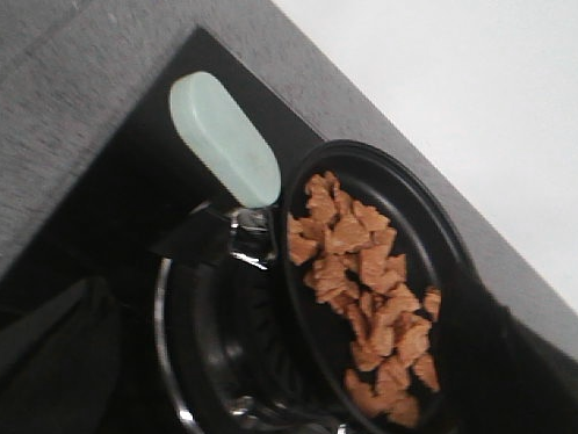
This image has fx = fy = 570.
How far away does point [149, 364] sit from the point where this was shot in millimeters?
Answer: 280 millimeters.
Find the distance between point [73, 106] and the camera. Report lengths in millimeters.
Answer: Around 311 millimeters.
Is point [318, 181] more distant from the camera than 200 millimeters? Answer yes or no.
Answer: yes
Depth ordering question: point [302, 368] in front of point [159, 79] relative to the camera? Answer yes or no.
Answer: yes
